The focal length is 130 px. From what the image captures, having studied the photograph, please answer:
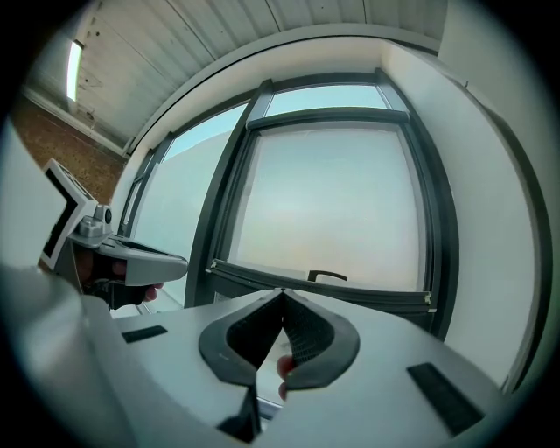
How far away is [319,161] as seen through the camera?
0.555 meters

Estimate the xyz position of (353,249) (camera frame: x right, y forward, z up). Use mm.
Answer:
(245, 425, -88)

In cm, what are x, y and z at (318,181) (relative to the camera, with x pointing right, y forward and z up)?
(14.9, 53.3, 18.2)

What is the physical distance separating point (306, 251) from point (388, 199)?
38.0 centimetres

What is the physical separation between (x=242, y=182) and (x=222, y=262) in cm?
38.7

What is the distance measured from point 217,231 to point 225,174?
0.875 feet

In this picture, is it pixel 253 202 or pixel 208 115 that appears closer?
pixel 253 202

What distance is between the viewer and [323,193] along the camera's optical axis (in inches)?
20.17

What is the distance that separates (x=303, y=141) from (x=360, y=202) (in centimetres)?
42.7

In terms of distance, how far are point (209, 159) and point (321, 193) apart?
31.67 inches

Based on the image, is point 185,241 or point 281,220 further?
point 185,241

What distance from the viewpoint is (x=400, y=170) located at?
1.409 ft

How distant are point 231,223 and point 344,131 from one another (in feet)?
2.373

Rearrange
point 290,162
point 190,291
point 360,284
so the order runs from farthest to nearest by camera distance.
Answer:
point 290,162, point 190,291, point 360,284

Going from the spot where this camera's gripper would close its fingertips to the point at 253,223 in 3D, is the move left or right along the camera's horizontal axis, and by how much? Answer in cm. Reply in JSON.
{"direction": "left", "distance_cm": 12.3}

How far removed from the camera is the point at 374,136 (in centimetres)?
50.1

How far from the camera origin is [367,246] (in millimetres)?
412

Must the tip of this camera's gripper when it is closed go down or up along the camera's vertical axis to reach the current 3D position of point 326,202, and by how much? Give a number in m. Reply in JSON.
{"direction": "up", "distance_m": 0.139}

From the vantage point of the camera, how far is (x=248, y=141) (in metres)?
0.633

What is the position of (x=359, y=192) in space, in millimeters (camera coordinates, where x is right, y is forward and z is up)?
(298, 467, 124)

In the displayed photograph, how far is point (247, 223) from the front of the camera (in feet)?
1.918

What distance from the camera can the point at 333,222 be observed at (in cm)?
47.0

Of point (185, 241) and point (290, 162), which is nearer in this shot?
point (290, 162)

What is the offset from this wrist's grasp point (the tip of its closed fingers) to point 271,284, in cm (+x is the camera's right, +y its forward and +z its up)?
(-3.0, 30.9, -14.7)

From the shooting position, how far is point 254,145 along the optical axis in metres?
0.673

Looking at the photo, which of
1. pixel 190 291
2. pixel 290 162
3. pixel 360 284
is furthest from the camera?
pixel 290 162

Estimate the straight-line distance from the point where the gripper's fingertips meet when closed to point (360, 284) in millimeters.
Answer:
416
